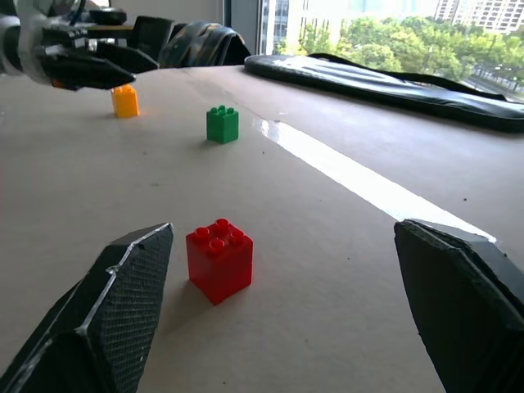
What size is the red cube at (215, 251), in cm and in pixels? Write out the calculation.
Real size ~ 4.6 cm
Opposite edges: (201, 228), (239, 290)
Size in pixels = sqrt((239 - 201)**2 + (290 - 228)**2) = 73 px
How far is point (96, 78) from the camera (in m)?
0.371
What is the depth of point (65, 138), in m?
0.406
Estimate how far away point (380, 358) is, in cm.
16.9
